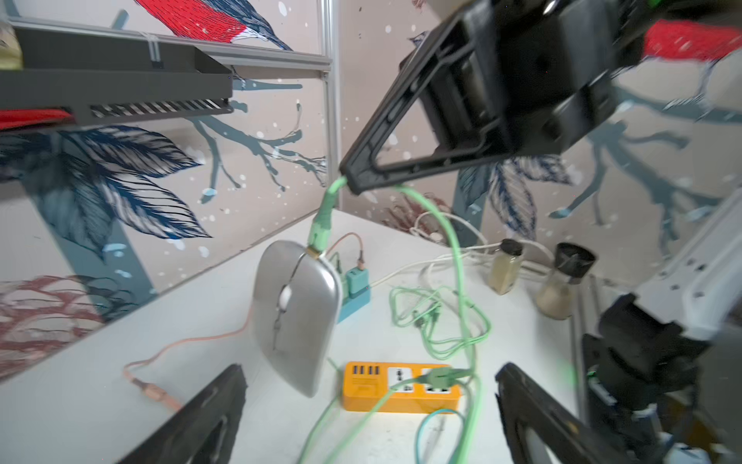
Input: What's the along-axis gap between the gripper tips and the orange plastic power strip seen at (x=369, y=379)?
Output: Along the tool axis, the orange plastic power strip seen at (x=369, y=379) sits beyond the tool tip by 171 mm.
Input: How far should the fingers shift up or down, in the wrist frame, to be in line with the orange plastic power strip seen at (x=369, y=379)?
Output: Aligning the fingers with the orange plastic power strip seen at (x=369, y=379), as seen in the wrist camera, takes a vertical move of 252 mm down.
